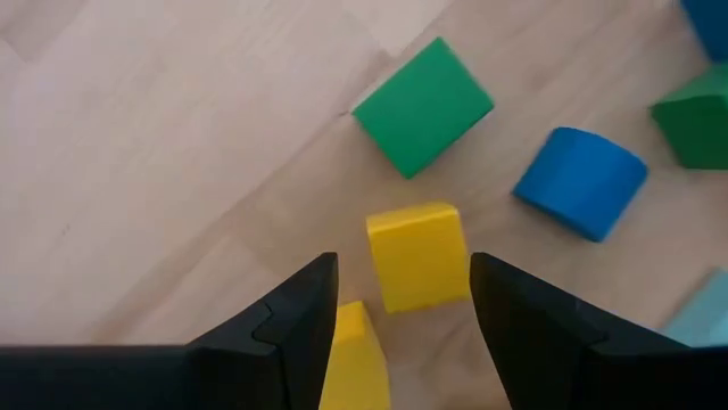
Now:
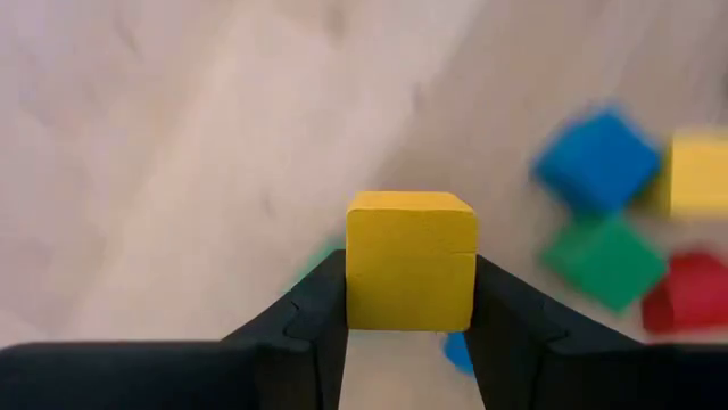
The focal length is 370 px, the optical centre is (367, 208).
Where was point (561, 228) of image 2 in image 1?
[691, 69]
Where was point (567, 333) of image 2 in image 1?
on the gripper
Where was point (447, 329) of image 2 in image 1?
moved
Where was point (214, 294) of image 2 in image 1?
[245, 33]
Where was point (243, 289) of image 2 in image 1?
[285, 38]
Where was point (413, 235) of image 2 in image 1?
moved
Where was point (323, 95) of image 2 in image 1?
out of view
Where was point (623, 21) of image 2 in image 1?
out of view
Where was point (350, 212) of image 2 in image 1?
moved
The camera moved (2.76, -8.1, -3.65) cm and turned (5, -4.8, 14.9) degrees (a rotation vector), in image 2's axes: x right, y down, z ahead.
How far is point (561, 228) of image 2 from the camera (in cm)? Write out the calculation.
In image 1: (691, 69)
Lens distortion: small
Corrected for the turn = (691, 69) rotated by (-5, 4.8, -14.9) degrees = (689, 11)
Shift in y = 11 - 228 = -217 px
Pixels from centre = 11 - 208 = -197 px
Depth = (focal length × move down - pixels from centre × move ahead) / shift = (370 × (-8.1) - (-197) × (-3.65)) / (-217) = (-2997 - 719.05) / (-217) = -3716.05 / (-217) = 17.1 cm
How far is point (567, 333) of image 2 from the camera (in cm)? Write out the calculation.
In image 1: it moves with the camera, so can't triangulate
Depth by eye ≈ 6.1 cm
